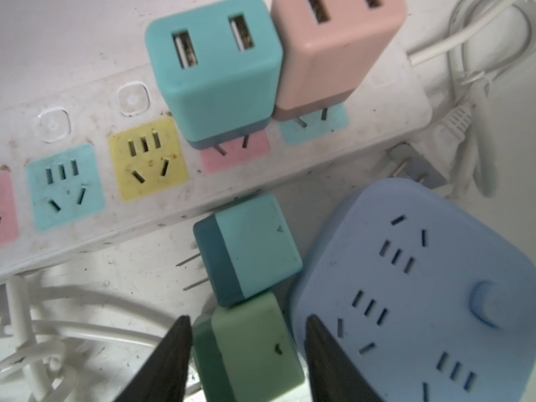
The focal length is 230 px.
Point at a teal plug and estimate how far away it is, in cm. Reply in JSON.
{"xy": [214, 49], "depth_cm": 7.0}
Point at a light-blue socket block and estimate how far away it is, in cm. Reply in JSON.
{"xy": [65, 186], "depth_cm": 11.1}
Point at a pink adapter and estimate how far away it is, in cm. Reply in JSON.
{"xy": [335, 35], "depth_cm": 6.9}
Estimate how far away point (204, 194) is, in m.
0.11
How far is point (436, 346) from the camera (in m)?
0.10
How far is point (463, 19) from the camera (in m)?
0.15
